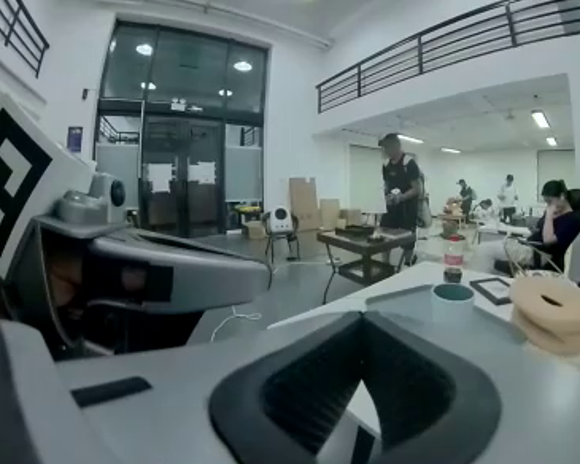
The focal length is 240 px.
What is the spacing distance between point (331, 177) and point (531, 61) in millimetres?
5097

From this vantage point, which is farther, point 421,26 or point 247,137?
point 247,137

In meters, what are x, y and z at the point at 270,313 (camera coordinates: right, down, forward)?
(-0.181, 0.713, 2.138)

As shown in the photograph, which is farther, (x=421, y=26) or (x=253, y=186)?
(x=253, y=186)

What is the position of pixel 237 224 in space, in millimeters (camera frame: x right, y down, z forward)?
(-1211, -153, 5716)

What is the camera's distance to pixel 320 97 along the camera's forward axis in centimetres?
550.4

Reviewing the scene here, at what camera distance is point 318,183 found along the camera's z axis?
608.7 cm

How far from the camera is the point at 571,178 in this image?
3015 millimetres

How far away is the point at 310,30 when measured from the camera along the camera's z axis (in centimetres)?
475.7

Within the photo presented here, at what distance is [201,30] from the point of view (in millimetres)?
4415

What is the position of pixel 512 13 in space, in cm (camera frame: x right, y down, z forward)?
(256.9, -273.1, 137.3)

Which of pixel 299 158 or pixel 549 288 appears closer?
pixel 549 288

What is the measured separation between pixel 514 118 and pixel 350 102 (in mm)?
3311

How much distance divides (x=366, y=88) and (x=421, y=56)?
54.98 inches

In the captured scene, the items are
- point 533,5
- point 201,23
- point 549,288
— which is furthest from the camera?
point 201,23

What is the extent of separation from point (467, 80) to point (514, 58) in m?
0.671

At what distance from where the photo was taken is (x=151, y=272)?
0.125 meters

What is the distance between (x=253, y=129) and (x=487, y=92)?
4.856 metres

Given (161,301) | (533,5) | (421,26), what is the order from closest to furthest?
1. (161,301)
2. (533,5)
3. (421,26)

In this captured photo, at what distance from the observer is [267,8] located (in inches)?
160.21

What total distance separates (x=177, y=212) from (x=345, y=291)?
4.146 m

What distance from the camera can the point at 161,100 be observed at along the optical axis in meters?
4.531

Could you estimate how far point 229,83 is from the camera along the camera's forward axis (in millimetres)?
5011
